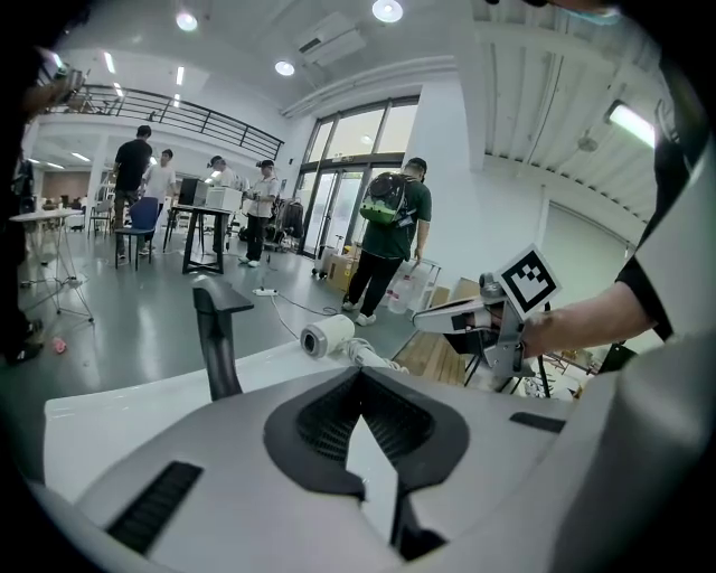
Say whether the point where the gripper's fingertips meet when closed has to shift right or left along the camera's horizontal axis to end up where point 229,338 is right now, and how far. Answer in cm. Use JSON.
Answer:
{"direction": "left", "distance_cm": 14.8}

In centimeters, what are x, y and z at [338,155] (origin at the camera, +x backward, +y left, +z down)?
(-352.5, 46.8, -321.6)

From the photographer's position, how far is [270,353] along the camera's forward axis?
28.9 cm

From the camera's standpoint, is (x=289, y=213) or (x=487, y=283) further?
(x=289, y=213)

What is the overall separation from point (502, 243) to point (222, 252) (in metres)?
3.574

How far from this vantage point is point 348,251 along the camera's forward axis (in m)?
3.184

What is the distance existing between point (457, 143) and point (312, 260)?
12.365ft

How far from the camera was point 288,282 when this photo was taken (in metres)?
2.104

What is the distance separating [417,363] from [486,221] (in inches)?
83.32

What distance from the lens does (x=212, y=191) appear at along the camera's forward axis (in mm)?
1474

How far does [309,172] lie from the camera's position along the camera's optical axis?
164.96 inches

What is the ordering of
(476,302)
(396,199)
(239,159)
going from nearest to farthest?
(476,302), (396,199), (239,159)

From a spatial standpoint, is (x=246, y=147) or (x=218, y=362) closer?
(x=218, y=362)

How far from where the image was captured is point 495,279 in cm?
15.9

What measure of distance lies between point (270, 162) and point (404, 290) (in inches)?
102.36

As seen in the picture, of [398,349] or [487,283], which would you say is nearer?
[487,283]

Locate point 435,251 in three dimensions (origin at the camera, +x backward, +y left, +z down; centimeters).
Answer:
(-237.1, -116.9, -52.1)

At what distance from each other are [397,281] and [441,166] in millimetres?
2000

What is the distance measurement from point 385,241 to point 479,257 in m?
1.592

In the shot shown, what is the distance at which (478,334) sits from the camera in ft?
0.657

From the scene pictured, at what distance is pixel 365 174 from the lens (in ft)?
10.431

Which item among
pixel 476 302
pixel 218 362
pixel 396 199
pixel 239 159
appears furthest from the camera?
pixel 239 159

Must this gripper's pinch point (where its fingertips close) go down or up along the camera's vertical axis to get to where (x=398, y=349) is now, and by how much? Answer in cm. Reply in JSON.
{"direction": "down", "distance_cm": 50.2}

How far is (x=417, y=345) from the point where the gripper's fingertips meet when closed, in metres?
1.725

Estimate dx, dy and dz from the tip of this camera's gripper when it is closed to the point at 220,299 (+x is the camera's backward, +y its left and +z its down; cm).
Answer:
(-0.1, 11.5, -4.3)

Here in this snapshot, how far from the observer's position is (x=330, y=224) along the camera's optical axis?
384.9 centimetres

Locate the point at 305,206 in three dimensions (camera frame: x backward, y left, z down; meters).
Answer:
(-4.276, 1.410, -2.181)
